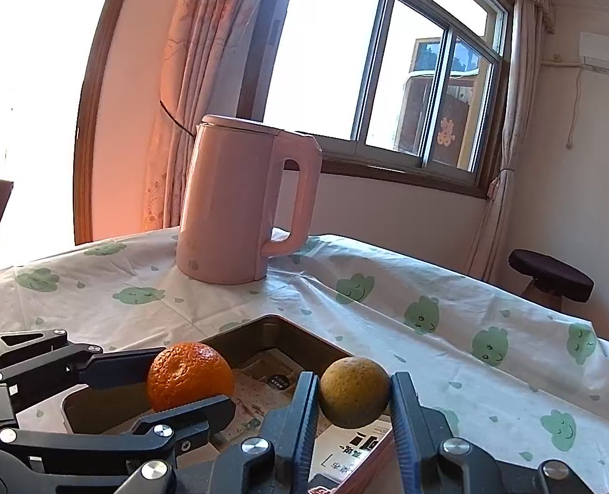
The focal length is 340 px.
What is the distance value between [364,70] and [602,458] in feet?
5.264

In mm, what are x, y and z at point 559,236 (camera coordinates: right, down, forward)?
(1780, -144, 1879)

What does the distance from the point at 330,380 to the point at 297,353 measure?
185 millimetres

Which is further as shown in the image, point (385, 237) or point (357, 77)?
point (385, 237)

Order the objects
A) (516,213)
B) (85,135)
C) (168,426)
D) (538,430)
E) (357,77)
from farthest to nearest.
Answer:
(516,213)
(357,77)
(85,135)
(538,430)
(168,426)

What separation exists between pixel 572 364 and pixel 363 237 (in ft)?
4.389

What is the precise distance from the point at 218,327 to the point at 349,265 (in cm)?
20.2

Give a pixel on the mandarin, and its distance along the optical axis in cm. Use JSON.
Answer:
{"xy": [190, 375], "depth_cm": 14.4}

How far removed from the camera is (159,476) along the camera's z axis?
0.061m

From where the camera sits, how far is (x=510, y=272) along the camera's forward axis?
2026mm

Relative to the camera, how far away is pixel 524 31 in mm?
1590

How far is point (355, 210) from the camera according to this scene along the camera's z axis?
59.92 inches

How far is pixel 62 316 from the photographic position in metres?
0.299

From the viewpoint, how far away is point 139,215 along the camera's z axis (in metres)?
1.016

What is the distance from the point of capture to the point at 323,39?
4.101 feet

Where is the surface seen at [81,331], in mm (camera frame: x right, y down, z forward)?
(-236, 76, 287)

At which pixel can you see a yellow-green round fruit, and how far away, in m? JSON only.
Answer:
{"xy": [354, 392], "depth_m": 0.101}

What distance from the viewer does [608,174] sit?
155.1 centimetres

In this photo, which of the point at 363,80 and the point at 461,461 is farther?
the point at 363,80
